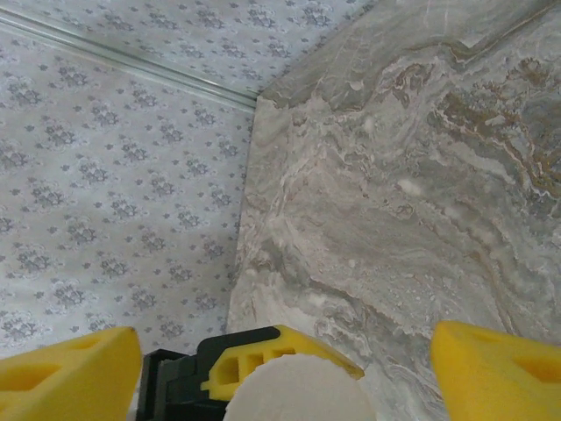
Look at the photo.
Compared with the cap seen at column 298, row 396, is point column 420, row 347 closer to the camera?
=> no
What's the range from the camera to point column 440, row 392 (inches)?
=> It's roughly 11.4 in from the lens.
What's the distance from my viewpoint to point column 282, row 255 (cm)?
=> Point column 282, row 255 sits about 55.6 cm away.
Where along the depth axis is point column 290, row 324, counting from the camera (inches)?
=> About 19.8 in from the camera.
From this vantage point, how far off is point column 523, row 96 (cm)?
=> Point column 523, row 96 sits about 27.0 cm away.
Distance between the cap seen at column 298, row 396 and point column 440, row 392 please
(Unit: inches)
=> Approximately 10.3 in.
